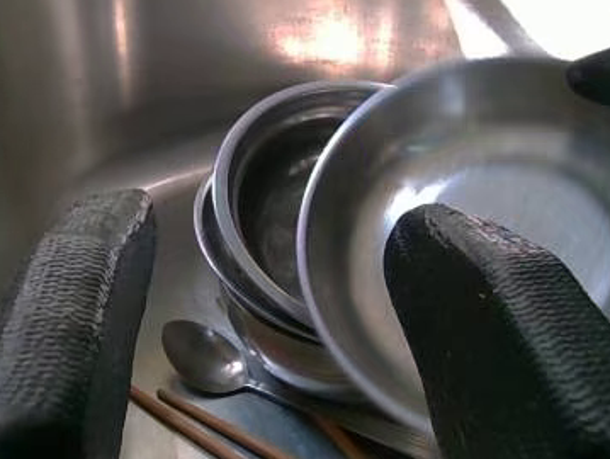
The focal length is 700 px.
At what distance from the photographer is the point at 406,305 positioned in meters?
0.101

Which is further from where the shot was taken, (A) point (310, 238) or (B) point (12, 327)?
(A) point (310, 238)

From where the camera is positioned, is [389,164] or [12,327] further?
[389,164]

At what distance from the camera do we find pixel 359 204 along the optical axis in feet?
0.920

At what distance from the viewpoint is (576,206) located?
0.269m

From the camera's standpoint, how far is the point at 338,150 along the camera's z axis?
10.73 inches

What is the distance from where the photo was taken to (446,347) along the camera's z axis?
0.087m

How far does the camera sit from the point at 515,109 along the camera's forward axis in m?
0.272

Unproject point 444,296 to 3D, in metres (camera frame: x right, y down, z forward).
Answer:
(0.017, 0.008, 0.088)

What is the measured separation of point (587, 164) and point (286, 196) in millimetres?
165

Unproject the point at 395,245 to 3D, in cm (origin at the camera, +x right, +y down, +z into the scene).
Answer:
(1.3, 0.2, 10.5)

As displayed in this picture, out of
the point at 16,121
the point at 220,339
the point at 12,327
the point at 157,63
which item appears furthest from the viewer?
the point at 157,63

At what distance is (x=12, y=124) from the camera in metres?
0.349

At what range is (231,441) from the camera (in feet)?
1.202

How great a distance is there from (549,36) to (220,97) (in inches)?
9.73

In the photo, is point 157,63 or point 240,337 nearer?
point 240,337

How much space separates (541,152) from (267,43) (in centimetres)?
30.2

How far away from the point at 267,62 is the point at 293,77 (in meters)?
0.026

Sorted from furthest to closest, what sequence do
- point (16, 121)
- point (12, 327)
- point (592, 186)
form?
1. point (16, 121)
2. point (592, 186)
3. point (12, 327)

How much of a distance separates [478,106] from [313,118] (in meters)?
0.144

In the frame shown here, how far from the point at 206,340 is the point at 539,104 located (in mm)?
225

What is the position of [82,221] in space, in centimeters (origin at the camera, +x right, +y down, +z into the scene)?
(-2.7, -0.1, 8.2)

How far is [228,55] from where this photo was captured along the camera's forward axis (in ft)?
1.689
